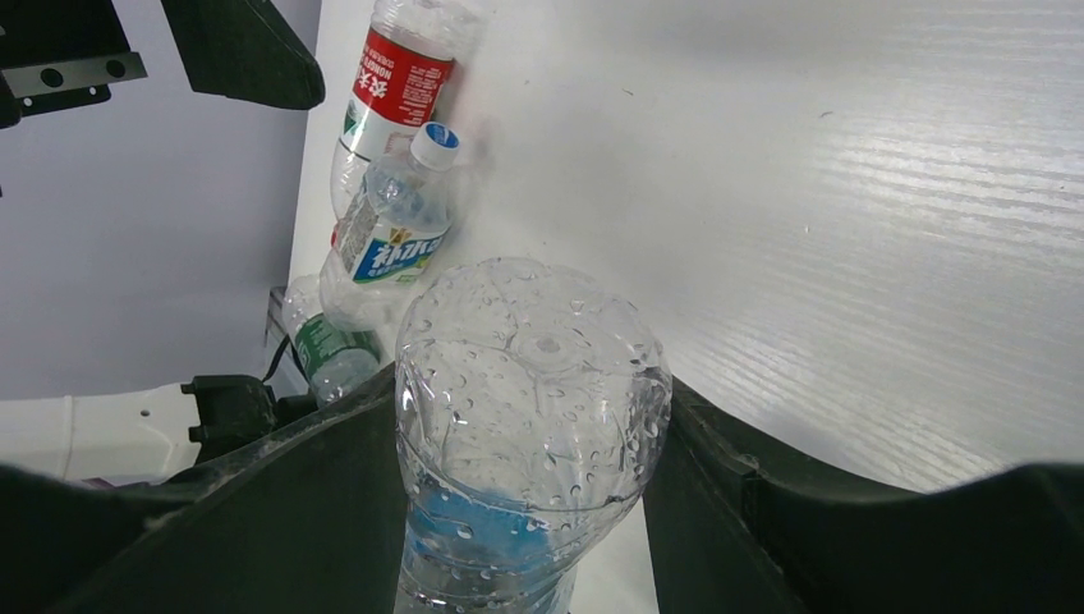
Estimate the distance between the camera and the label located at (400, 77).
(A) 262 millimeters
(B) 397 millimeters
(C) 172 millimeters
(B)
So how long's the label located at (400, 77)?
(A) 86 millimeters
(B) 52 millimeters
(A)
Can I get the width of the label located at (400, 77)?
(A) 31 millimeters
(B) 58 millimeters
(B)
